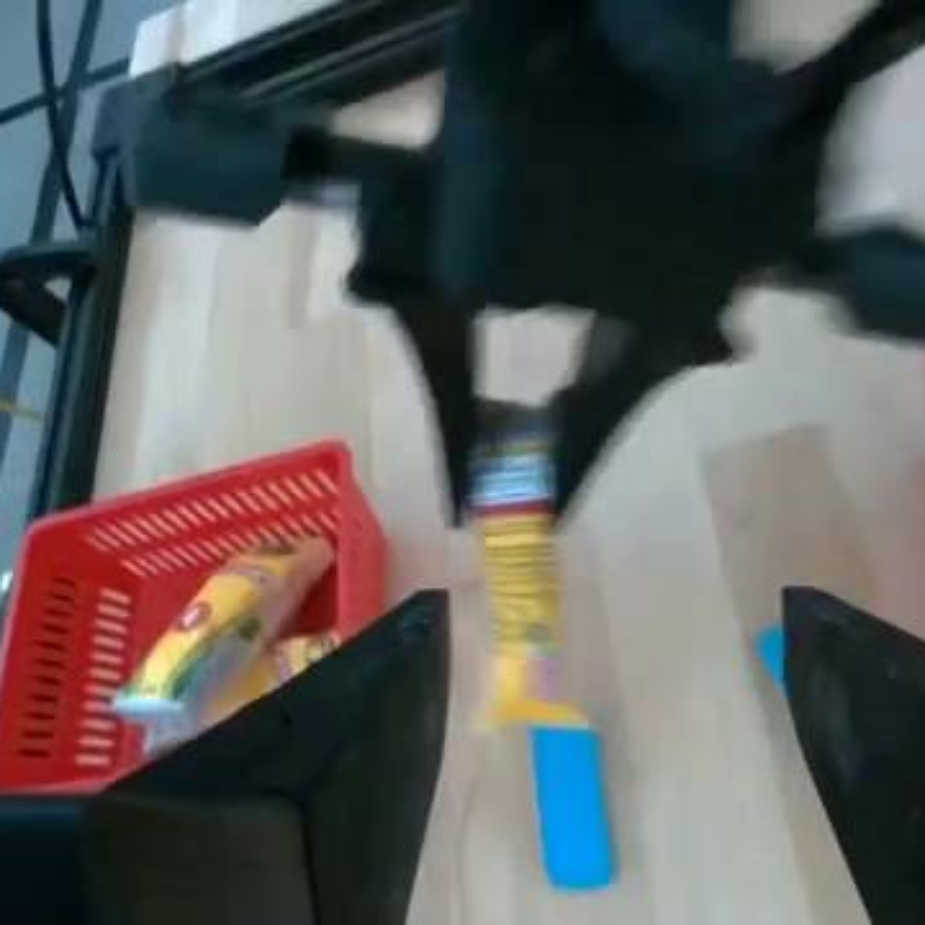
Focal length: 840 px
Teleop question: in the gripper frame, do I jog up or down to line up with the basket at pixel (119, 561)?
down
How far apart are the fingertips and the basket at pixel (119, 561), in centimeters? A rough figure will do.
32
